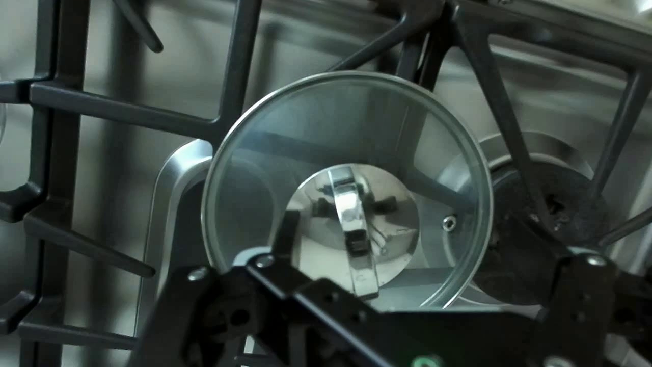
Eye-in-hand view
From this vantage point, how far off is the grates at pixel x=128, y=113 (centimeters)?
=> 20.4 cm
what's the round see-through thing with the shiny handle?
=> a glass pot lid
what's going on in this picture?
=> a black gripper is reaching over a clear pot lid with a shiny metal handle, which sits on a gas stovetop.
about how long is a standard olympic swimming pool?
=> 50 metres
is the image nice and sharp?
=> not really, it's a bit soft and grainy.
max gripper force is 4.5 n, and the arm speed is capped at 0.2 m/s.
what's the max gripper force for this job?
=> the max gripper force is 4.5 n.
